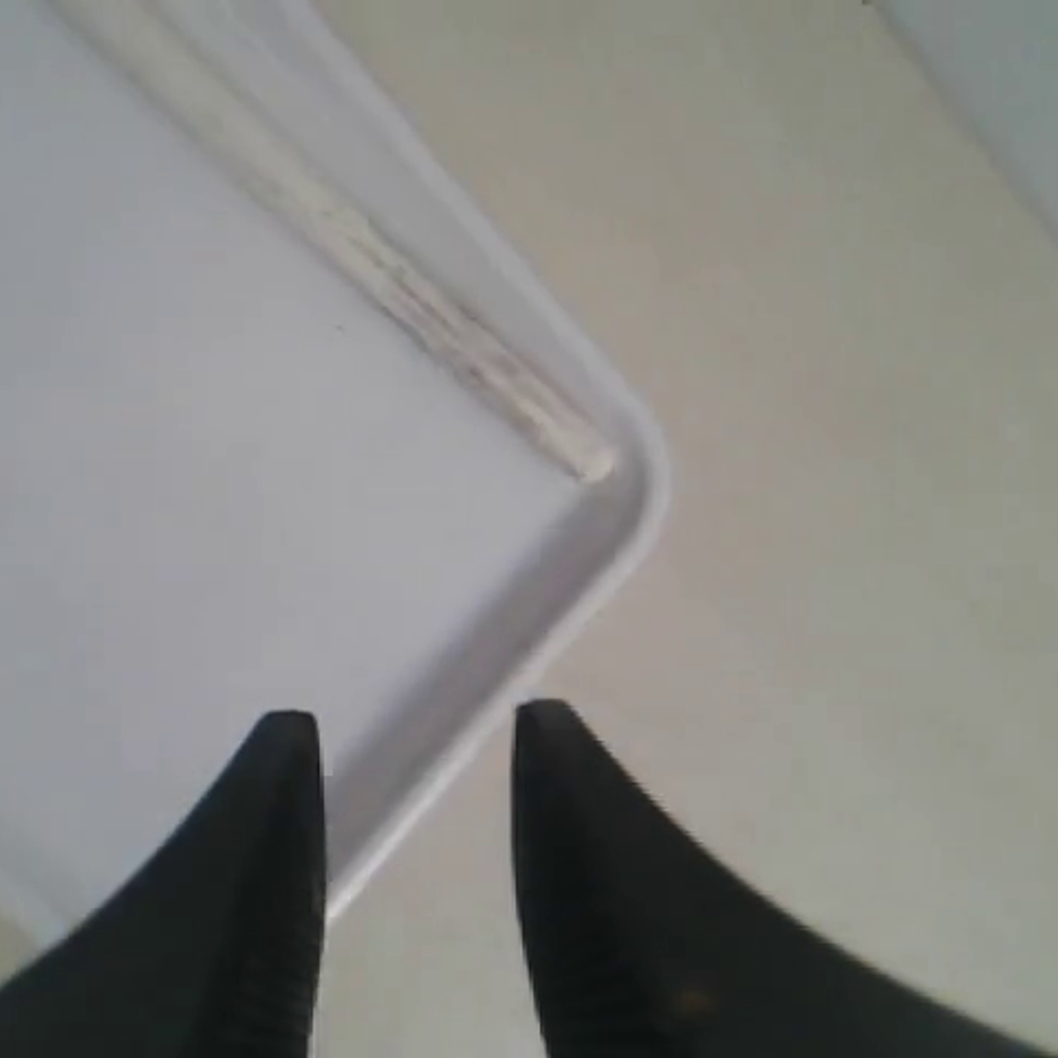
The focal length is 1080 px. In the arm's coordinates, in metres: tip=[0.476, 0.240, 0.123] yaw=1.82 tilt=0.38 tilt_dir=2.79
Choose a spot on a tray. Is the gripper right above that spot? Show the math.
Tray: pixel (82, 483)
Where the gripper would land: (257, 590)
Gap right in the image ≈ -0.043 m
Gap up in the image ≈ 0.026 m
Image right, in the arm's axes = (cos(yaw), sin(yaw)) = (cos(1.82), sin(1.82)) = (-0.247, 0.969)
Image up, in the arm's axes = (-sin(yaw), cos(yaw)) = (-0.969, -0.247)
Move = gap right · image right + gap up · image up = -0.043 · (-0.247, 0.969) + 0.026 · (-0.969, -0.247) = (-0.015, -0.048) m
Goal = tip + move = (0.476, 0.240) + (-0.015, -0.048) = (0.461, 0.192) m
Length of the move = √((-0.015)² + (-0.048)²) = 0.050 m
Lined up (within 0.02 m)? 0.050 ≥ 0.02, so no
